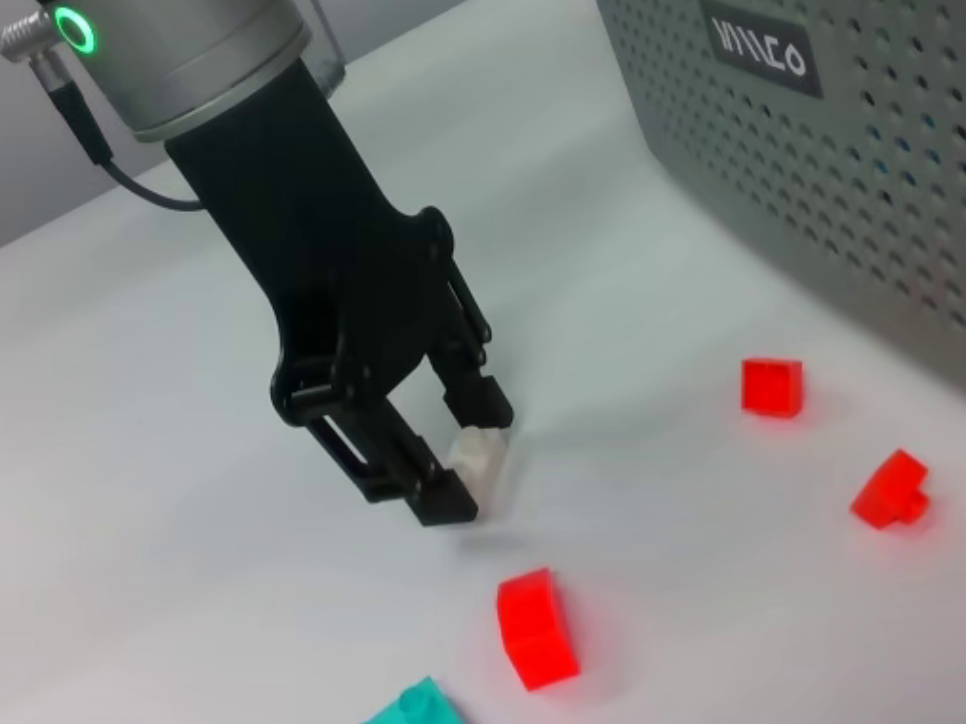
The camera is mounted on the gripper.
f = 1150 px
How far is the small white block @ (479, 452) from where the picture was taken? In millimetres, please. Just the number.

390

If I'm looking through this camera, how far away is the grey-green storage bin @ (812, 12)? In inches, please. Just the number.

11.5

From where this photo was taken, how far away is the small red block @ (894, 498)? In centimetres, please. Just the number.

30.7

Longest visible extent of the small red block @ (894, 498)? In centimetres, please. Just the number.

2.1

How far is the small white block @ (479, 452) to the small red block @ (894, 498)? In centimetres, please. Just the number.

13.5

